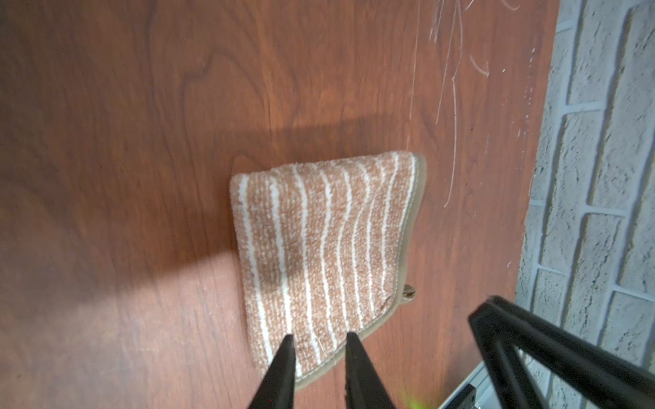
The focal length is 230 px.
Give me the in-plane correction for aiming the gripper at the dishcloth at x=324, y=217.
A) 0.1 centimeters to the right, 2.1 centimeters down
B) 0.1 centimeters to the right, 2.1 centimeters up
B) 0.1 centimeters to the right, 2.1 centimeters up
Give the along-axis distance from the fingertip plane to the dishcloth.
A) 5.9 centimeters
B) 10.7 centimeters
A) 5.9 centimeters
